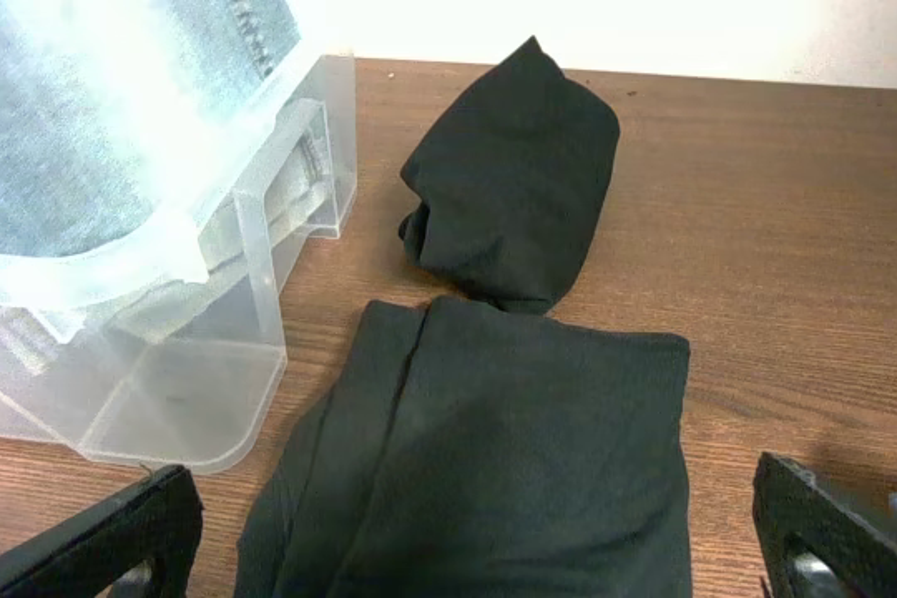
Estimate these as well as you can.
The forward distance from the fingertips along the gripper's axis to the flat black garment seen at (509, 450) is 0.11 m.
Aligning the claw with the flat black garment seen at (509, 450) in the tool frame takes 0.02 m right and 0.08 m down.
